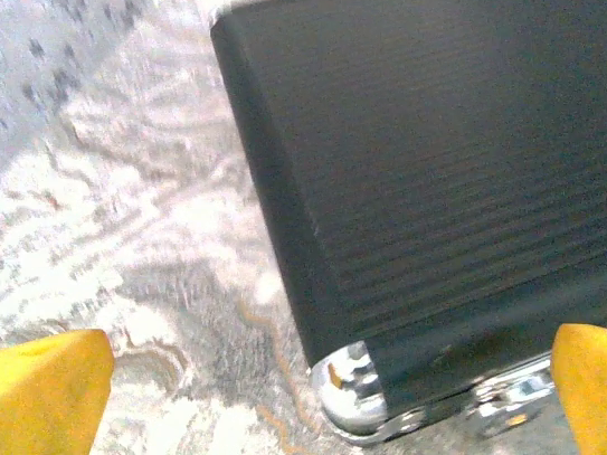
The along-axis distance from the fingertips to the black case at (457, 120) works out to 8.0 cm.
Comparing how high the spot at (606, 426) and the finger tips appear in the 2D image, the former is lower.
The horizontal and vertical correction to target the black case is 4.5 cm right and 2.7 cm up.
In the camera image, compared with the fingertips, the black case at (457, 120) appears higher.
